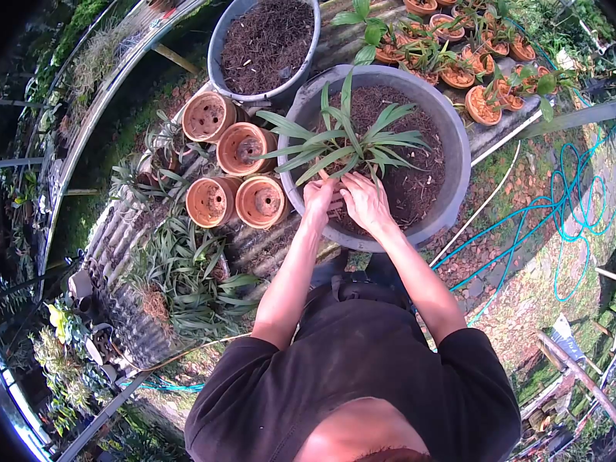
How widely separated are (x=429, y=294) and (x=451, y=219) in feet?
0.912

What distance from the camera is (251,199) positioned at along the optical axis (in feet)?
2.369

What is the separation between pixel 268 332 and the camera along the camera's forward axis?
0.410 metres

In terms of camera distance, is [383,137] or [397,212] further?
[397,212]

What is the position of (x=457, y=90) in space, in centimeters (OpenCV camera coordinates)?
(56.2, -54.7, 65.5)

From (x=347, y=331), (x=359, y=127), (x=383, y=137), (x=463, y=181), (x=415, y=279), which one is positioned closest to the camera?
(x=347, y=331)

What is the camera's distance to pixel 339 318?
14.54 inches

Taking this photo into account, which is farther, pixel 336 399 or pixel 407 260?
pixel 407 260

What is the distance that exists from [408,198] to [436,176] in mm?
114

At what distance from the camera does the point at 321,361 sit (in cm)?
26.0

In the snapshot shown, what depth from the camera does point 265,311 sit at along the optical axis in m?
0.432

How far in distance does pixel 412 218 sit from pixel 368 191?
23.9cm

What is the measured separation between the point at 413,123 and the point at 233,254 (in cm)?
81.9

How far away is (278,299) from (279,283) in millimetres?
33

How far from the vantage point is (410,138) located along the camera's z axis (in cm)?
44.3

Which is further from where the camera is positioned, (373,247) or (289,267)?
(373,247)

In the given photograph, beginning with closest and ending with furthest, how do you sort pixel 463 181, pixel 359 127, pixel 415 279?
pixel 415 279
pixel 463 181
pixel 359 127

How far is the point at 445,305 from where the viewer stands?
1.196 ft

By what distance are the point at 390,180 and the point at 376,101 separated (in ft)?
0.807

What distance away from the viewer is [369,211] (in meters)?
0.468

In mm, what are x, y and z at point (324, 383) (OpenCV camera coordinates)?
(16, 172, 227)

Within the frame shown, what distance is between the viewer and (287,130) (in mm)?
485

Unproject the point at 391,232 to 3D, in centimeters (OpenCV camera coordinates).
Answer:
(16.9, 0.2, 45.9)
